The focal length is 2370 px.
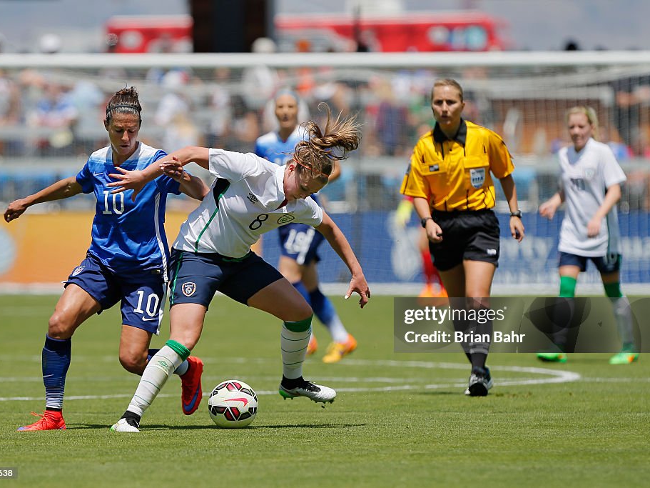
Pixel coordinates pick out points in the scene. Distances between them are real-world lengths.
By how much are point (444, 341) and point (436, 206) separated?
601 cm

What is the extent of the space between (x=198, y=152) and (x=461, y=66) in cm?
3044

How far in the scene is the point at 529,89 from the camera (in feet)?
147

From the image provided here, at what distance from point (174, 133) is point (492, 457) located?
110ft

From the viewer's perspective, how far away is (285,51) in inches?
2160

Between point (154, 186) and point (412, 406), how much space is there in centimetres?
263

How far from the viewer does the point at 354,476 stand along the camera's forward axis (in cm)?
1039

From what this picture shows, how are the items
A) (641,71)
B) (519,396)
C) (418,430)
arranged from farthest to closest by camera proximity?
(641,71), (519,396), (418,430)

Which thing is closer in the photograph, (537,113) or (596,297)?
(596,297)

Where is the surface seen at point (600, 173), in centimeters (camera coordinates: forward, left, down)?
(2299, -267, -68)

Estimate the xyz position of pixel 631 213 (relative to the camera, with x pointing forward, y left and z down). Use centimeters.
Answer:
(4341, -560, -55)

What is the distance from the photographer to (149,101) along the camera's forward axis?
44.5 m

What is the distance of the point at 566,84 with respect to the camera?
145ft

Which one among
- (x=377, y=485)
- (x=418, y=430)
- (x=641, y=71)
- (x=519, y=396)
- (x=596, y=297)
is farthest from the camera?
(x=641, y=71)

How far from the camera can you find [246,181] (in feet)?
45.5

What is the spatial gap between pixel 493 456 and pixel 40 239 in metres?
33.6

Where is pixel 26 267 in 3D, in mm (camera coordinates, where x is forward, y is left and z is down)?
(44713, 5622, 444)

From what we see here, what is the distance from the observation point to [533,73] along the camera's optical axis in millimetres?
44379

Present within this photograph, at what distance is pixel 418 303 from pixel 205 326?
3.04 meters

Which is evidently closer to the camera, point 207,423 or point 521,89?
point 207,423

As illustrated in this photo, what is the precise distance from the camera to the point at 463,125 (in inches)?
729

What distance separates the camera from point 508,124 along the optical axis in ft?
146

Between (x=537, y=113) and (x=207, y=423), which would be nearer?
(x=207, y=423)
